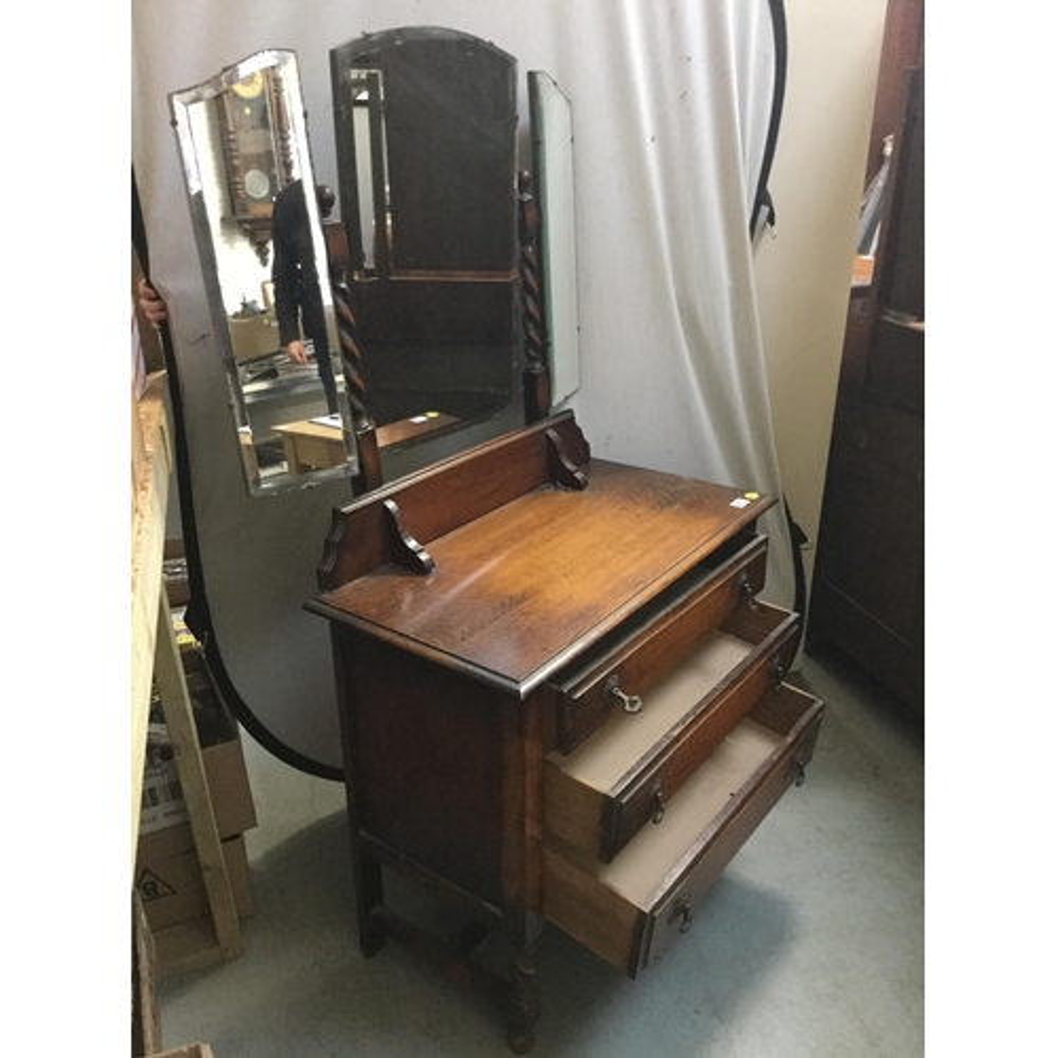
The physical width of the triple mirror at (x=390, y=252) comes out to 2.5 feet.
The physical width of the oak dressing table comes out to 3.3 feet.
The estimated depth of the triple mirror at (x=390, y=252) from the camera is 7.2 feet.
